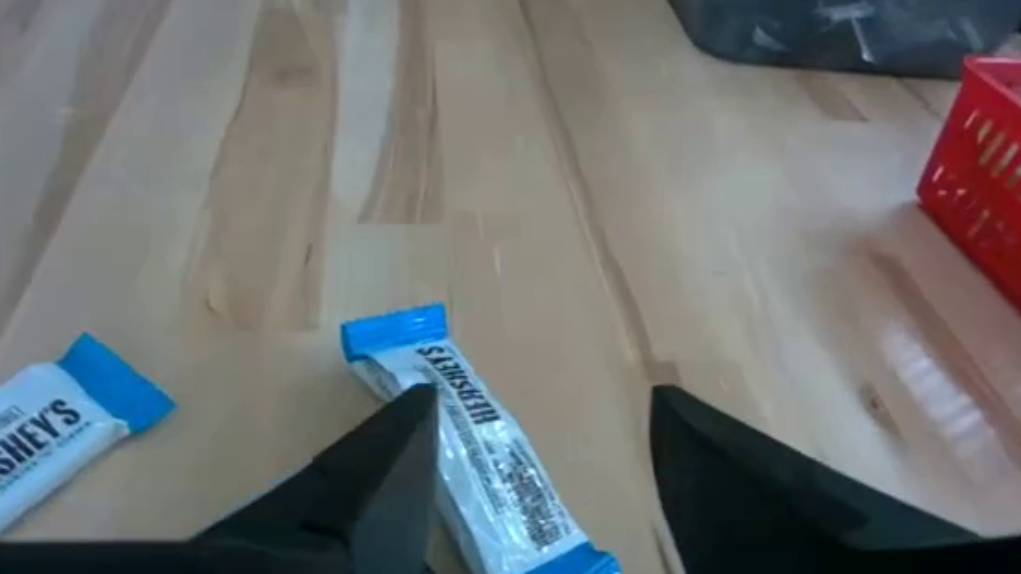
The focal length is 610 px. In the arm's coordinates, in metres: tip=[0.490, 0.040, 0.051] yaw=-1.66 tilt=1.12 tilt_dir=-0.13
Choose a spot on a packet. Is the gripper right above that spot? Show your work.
Packet: pixel (535, 561)
Going straight down, the gripper lands at: (532, 519)
Offset right in the image ≈ 0.001 m
Offset up in the image ≈ -0.009 m
Image right, in the arm's axes = (cos(yaw), sin(yaw)) = (cos(-1.66), sin(-1.66)) = (-0.089, -0.996)
Image up, in the arm's axes = (-sin(yaw), cos(yaw)) = (0.996, -0.089)
Move = offset right × image right + offset up × image up = 0.001 × (-0.089, -0.996) + (-0.009) × (0.996, -0.089) = (-0.009, 0.000) m
Goal = tip + move = (0.490, 0.040) + (-0.009, 0.000) = (0.481, 0.040) m
Length of the move = √((-0.009)² + 0.000²) = 0.009 m
Lined up (within 0.02 m)? 0.009 < 0.02, so yes
